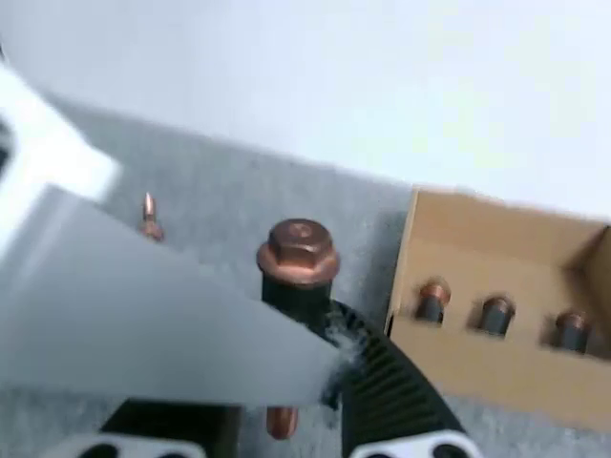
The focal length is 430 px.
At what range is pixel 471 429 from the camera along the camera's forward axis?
8.87 inches

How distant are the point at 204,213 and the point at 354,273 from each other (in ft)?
0.50

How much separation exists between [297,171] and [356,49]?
13.9 centimetres

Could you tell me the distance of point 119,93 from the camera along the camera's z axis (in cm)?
56.5

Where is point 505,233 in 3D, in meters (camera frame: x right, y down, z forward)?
(0.152, 0.003, 0.349)

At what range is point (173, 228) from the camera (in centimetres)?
36.9

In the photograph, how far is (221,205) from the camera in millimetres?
406

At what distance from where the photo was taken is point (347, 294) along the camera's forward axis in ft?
1.02

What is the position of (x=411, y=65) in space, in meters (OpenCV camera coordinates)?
(0.089, -0.155, 0.407)

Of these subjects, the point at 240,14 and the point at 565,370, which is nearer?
the point at 565,370

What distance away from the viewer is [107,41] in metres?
0.53

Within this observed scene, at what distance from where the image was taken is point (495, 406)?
23.8cm

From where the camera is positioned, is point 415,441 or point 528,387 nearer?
point 415,441

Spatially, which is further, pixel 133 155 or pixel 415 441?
pixel 133 155

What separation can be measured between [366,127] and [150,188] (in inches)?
8.98

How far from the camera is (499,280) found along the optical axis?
33.2 cm

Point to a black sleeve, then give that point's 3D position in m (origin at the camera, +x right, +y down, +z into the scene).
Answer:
(294, 299), at (-0.006, 0.017, 0.106)

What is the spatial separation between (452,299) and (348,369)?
0.762 feet
